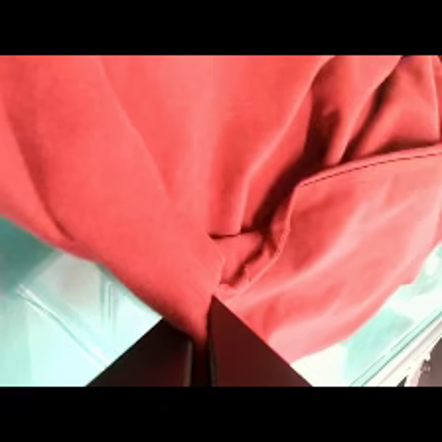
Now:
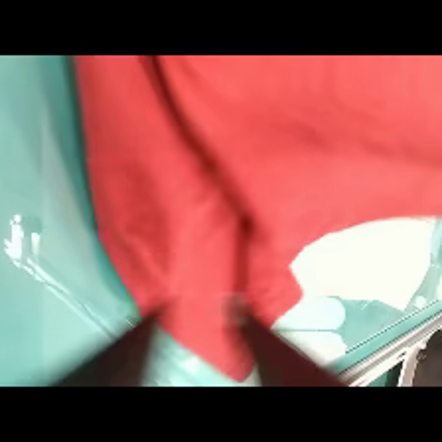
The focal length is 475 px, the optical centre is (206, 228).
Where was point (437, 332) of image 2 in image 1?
[440, 340]
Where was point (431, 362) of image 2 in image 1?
[435, 373]
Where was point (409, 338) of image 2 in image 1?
[413, 352]
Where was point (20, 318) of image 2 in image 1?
out of view
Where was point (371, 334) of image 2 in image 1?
[377, 360]
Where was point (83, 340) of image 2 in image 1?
out of view
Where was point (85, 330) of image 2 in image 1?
out of view
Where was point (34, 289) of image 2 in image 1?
out of view
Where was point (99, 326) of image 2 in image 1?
out of view
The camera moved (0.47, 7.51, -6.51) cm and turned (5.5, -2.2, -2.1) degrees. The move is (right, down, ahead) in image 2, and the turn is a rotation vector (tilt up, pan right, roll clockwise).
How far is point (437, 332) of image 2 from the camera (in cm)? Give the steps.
In image 1: (440, 340)
Lens distortion: small
With the camera's turn undone = (440, 340) rotated by (-5.5, 2.2, 2.1) degrees = (465, 402)
Shift in y = 402 - 332 = 70 px
Pixels from centre = 402 - 228 = 174 px
Depth = (focal length * move down - pixels from centre * move ahead) / shift = (475 * 7.51 - 174 * (-6.51)) / 70 = (3567.25 - (-1132.74)) / 70 = 4699.99 / 70 = 67.1 cm
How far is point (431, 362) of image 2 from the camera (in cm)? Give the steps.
In image 1: (435, 373)
Lens distortion: small
With the camera's turn undone = (435, 373) rotated by (-5.5, 2.2, 2.1) degrees = (460, 437)
Shift in y = 437 - 362 = 75 px
Pixels from centre = 437 - 228 = 209 px
Depth = (focal length * move down - pixels from centre * move ahead) / shift = (475 * 7.51 - 209 * (-6.51)) / 75 = (3567.25 - (-1360.59)) / 75 = 4927.84 / 75 = 65.7 cm
